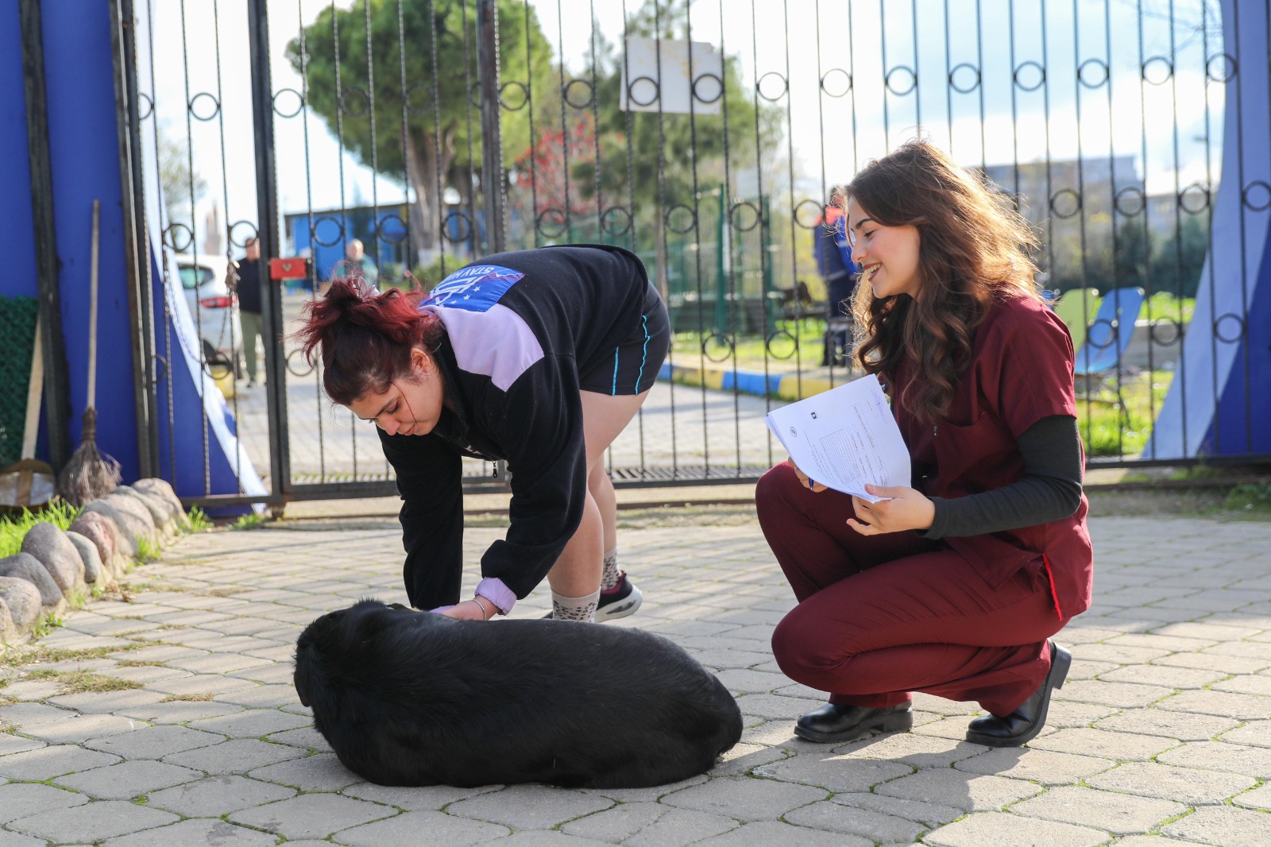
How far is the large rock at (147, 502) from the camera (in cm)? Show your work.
Edges: (120, 485), (169, 525)
Physical size ≈ 29.0 cm
Size in the image = sqrt((169 - 120)^2 + (525 - 485)^2) = 63 px
Focal length ≈ 1180 px
Depth = focal length * physical size / size in the image = 1180 * 29.0 / 63 = 543.2 cm
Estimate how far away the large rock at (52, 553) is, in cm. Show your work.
Edges: (30, 528), (84, 582)
Physical size ≈ 27.2 cm
Size in the image = sqrt((84 - 30)^2 + (582 - 528)^2) = 76 px
Depth = focal length * physical size / size in the image = 1180 * 27.2 / 76 = 422.3 cm
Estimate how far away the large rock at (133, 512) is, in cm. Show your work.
Edges: (113, 493), (156, 539)
Physical size ≈ 27.7 cm
Size in the image = sqrt((156 - 113)^2 + (539 - 493)^2) = 63 px
Depth = focal length * physical size / size in the image = 1180 * 27.7 / 63 = 518.8 cm
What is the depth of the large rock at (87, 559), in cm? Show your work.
Edges: (75, 531), (95, 582)
Physical size ≈ 20.4 cm
Size in the image = sqrt((95 - 75)^2 + (582 - 531)^2) = 55 px
Depth = focal length * physical size / size in the image = 1180 * 20.4 / 55 = 437.7 cm
